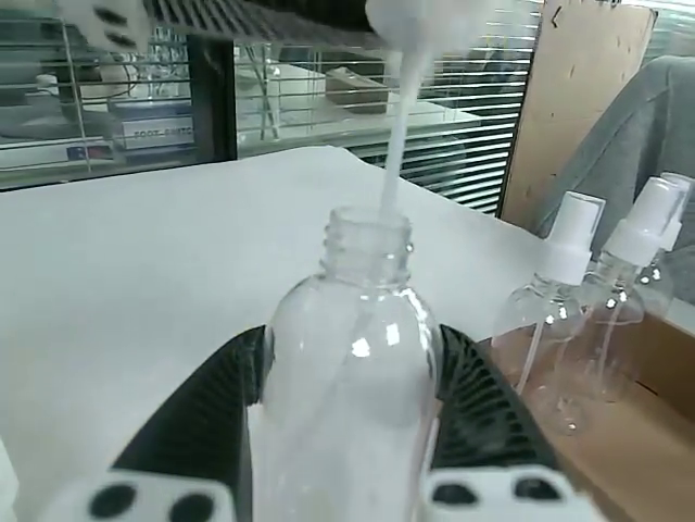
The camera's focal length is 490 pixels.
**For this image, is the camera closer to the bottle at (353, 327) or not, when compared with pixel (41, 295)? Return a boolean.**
True

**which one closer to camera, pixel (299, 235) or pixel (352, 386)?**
Pixel (352, 386)

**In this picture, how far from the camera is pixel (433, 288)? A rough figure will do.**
Approx. 424 millimeters

